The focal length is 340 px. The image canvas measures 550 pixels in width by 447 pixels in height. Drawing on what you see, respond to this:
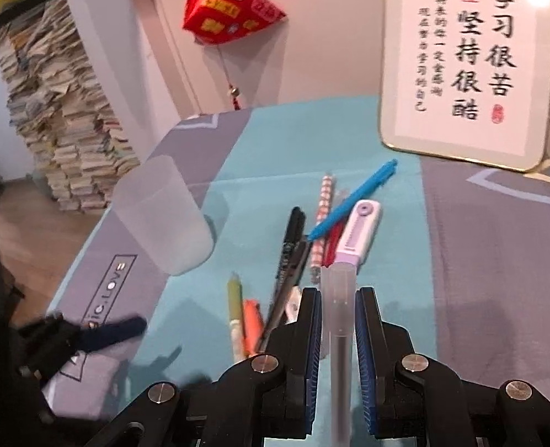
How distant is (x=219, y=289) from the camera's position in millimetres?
306

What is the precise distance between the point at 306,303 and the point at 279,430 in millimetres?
47

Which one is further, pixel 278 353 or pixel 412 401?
pixel 278 353

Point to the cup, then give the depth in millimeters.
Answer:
[164,214], 287 millimeters

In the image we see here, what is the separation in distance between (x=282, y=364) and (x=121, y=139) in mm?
1168

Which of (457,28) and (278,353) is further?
(457,28)

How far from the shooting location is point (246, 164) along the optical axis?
0.434 m

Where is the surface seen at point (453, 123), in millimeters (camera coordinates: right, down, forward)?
(187, -106, 313)

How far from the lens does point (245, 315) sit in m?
0.270

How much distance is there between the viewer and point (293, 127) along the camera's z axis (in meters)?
0.467

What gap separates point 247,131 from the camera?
19.58 inches

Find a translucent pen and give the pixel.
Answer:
[340, 363]

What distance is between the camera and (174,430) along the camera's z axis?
0.064 m

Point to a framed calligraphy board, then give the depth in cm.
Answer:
(467, 65), 28.1 cm

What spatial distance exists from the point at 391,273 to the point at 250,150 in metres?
0.271

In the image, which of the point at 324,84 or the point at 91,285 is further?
the point at 324,84

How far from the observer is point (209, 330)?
0.278 meters

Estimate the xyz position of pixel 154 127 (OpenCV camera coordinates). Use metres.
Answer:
(-0.333, -0.249, 0.852)

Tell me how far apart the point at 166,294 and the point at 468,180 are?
1.064 feet

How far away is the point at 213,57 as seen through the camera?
0.714 meters
